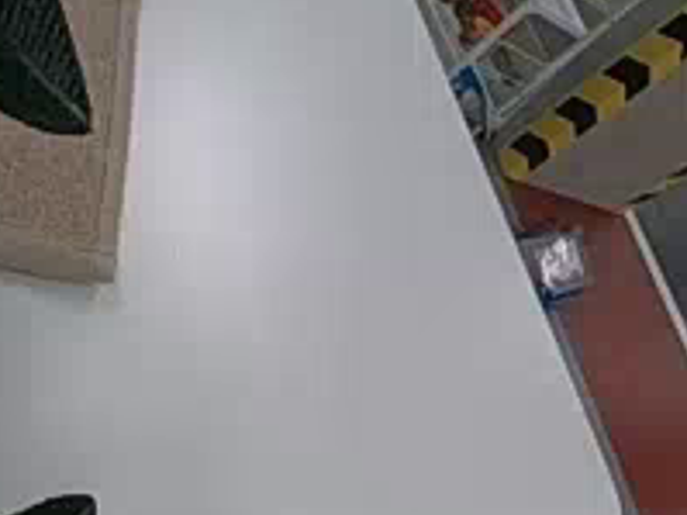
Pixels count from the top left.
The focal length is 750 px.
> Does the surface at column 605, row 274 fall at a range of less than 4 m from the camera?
Yes.
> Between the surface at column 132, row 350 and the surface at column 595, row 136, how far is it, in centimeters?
233.2 cm.
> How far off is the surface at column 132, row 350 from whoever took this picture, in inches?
11.8 in.
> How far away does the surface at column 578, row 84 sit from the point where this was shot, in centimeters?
224.9 cm.
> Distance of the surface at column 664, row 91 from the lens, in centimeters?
227.4 cm.
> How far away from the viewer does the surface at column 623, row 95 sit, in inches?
87.6 in.
